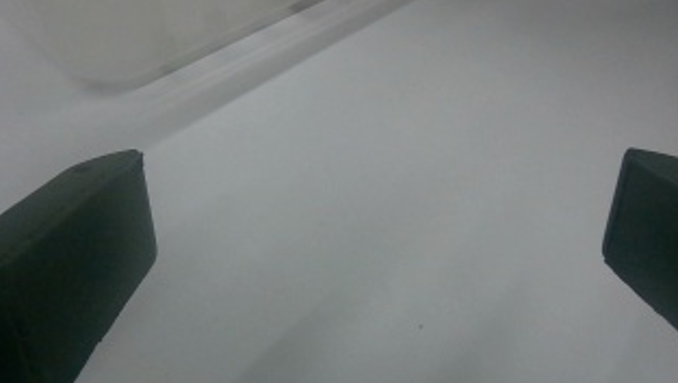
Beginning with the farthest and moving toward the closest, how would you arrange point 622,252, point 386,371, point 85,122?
point 85,122, point 386,371, point 622,252

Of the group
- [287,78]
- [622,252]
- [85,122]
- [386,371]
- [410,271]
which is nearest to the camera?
[622,252]

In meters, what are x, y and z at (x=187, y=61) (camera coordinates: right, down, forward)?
(-0.065, -0.056, 0.201)

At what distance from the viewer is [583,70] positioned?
22.8cm

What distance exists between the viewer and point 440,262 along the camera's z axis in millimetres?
149

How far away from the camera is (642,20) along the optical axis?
26.7 cm

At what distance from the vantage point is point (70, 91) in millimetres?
188

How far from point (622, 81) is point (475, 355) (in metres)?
0.170

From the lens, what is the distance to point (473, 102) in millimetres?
204

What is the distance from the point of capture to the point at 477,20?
0.820 feet

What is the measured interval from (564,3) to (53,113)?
0.892 ft

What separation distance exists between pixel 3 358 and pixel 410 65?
0.633 ft

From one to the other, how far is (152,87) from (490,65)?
0.503ft

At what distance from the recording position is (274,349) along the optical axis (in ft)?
0.419

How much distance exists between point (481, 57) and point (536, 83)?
0.094 ft

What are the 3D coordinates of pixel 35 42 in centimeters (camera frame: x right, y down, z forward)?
(-12.4, -6.1, 19.2)

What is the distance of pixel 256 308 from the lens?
13.5cm

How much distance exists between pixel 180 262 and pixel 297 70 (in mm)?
104

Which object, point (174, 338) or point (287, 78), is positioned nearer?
point (174, 338)

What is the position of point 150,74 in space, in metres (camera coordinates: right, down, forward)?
(-0.077, -0.048, 0.193)

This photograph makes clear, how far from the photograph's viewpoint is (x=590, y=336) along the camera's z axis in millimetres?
137

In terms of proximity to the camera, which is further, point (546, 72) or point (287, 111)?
point (546, 72)

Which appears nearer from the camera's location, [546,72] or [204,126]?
[204,126]
